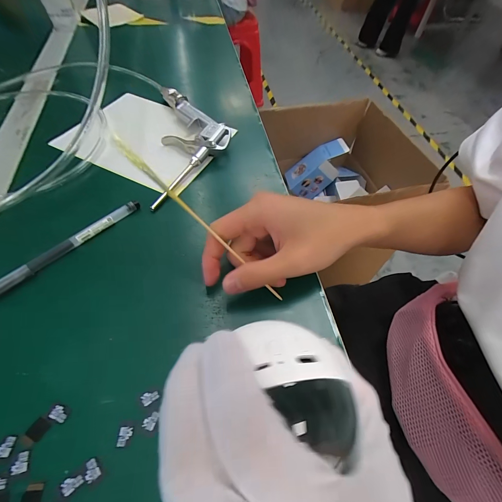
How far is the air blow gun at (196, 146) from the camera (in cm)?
34.5
